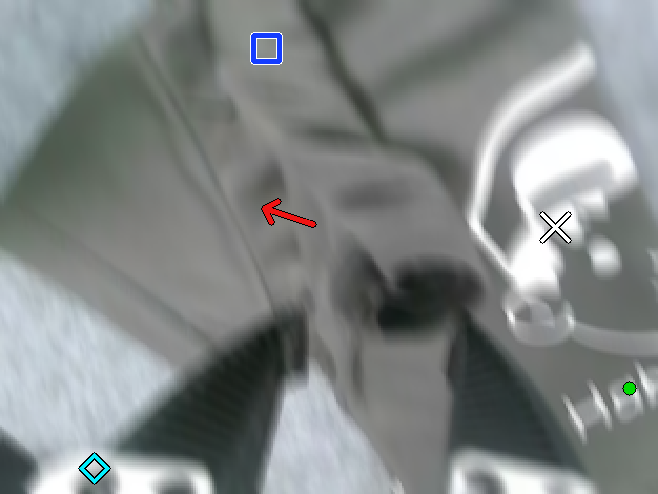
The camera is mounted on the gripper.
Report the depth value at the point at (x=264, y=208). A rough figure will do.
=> Close to 188 millimeters.
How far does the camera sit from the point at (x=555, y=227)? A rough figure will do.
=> Close to 187 millimeters.
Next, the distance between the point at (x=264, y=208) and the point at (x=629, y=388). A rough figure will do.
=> Around 193 millimeters, point to point.
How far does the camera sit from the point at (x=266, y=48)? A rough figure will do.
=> 160 millimeters from the camera.
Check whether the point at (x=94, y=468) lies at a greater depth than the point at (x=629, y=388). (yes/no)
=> No.
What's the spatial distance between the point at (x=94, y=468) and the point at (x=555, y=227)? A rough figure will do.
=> Approximately 175 millimeters.
